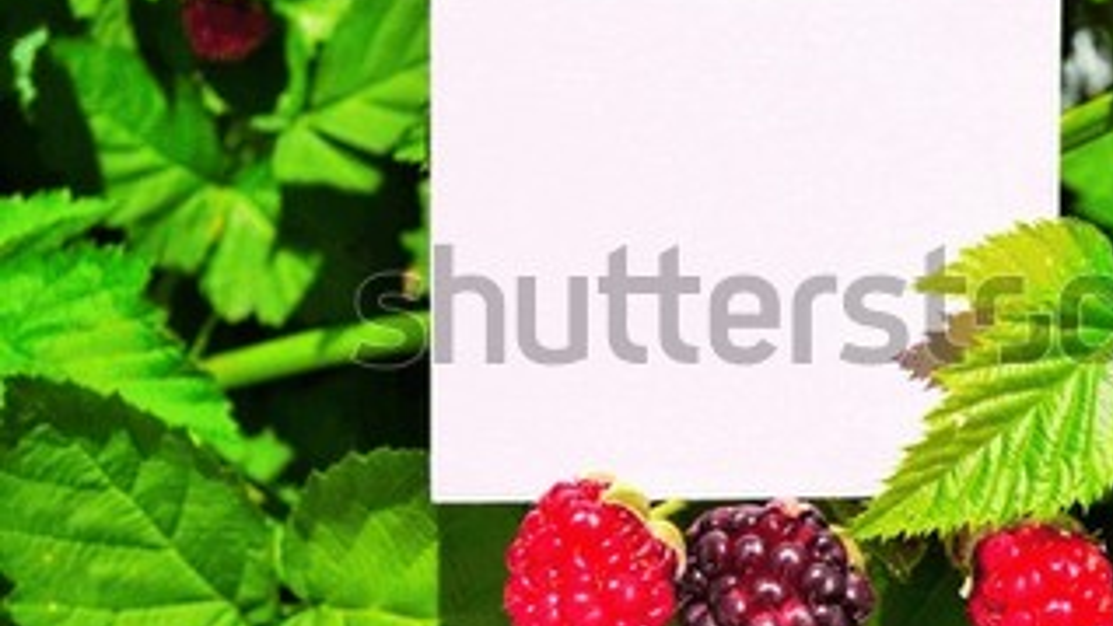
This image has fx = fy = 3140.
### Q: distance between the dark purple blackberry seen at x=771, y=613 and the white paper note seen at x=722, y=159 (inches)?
about 2.5 in

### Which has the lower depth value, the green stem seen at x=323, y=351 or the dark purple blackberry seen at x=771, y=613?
the dark purple blackberry

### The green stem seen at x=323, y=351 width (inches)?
about 0.2 in

